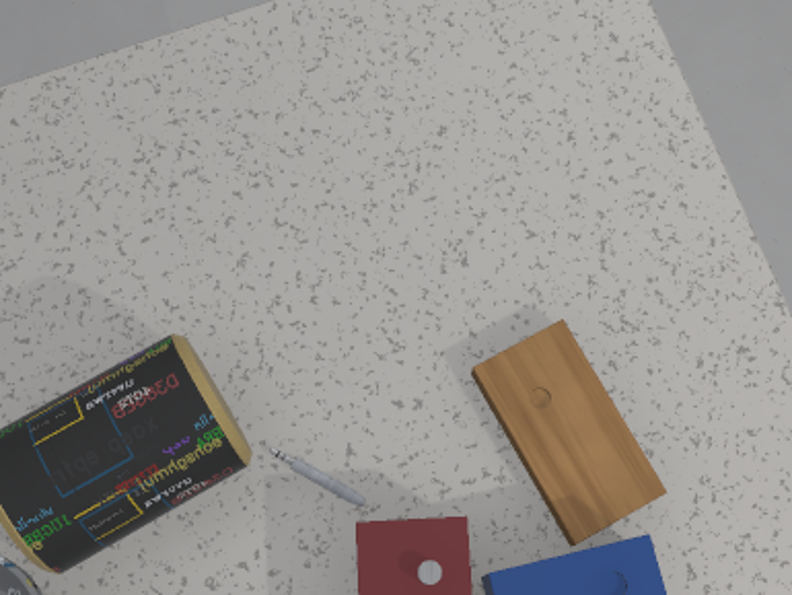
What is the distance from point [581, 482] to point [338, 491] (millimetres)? 122 millimeters
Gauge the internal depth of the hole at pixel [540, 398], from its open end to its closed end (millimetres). 4 millimeters
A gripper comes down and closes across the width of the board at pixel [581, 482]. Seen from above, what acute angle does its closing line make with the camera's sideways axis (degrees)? 27°
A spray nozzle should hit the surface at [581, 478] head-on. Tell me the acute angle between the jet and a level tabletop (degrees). 90°
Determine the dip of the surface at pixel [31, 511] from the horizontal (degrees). 21°
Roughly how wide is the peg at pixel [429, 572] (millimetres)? 11 millimeters
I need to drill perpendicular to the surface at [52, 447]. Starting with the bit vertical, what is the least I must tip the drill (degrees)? 12°
